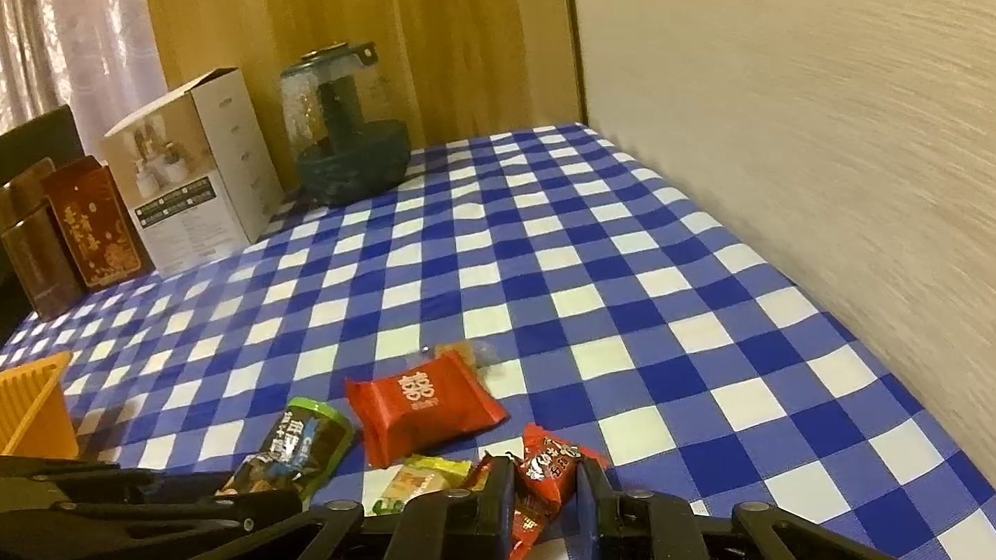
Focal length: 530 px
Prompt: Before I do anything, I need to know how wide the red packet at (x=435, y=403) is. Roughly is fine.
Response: 4 centimeters wide.

